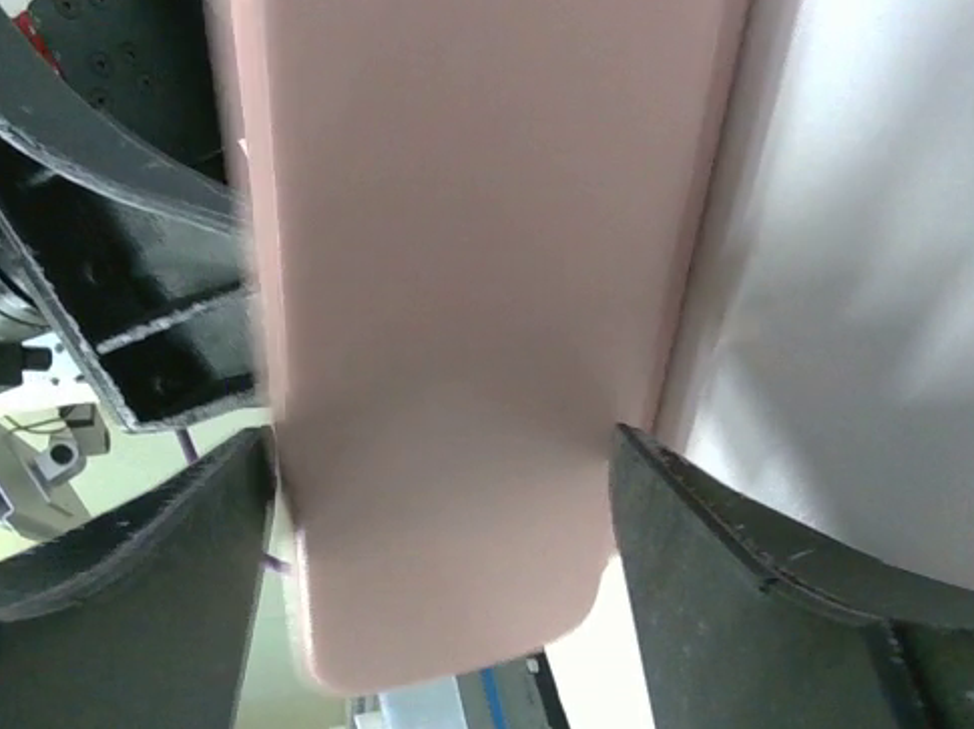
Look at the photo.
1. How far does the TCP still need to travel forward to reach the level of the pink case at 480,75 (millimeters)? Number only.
21
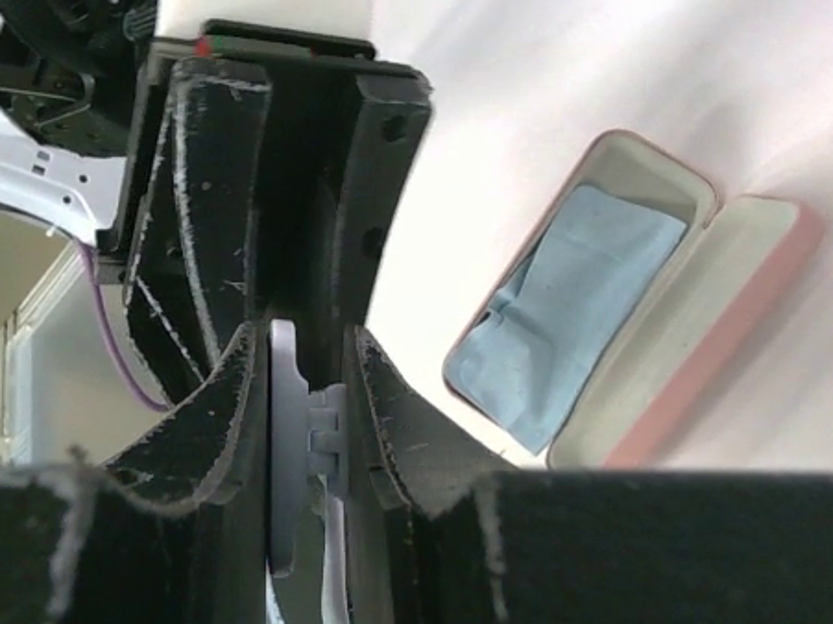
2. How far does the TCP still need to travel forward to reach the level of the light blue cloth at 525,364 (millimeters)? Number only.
111
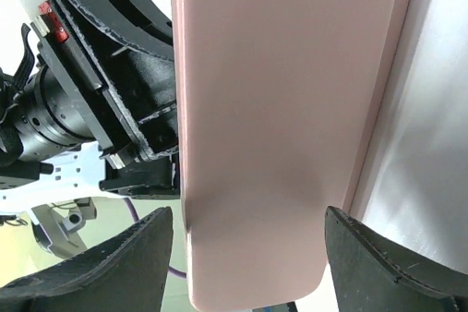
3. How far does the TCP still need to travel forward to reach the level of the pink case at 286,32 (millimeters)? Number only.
23
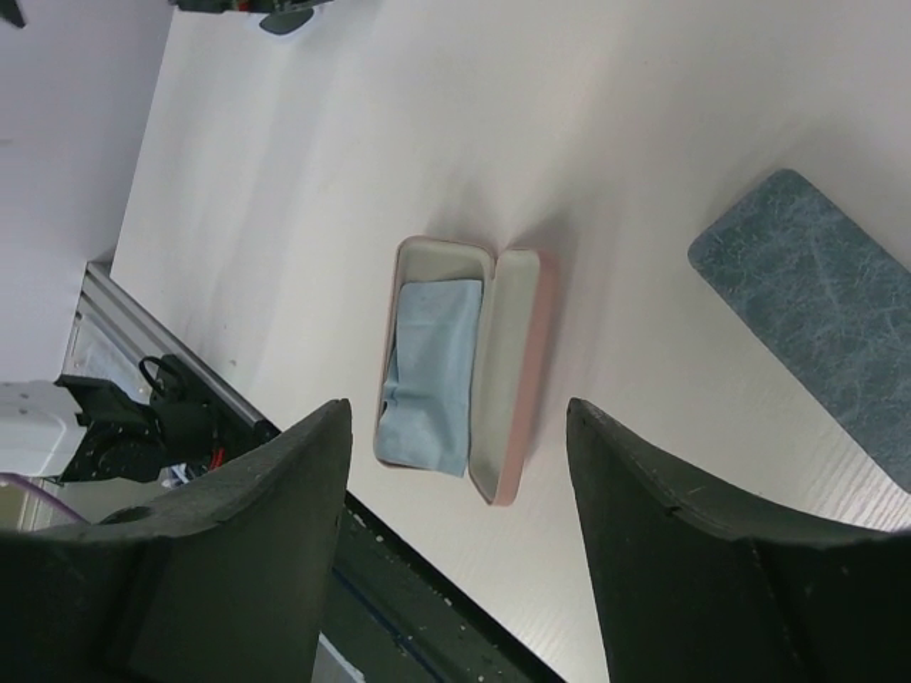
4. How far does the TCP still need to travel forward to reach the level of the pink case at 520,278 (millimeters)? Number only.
173
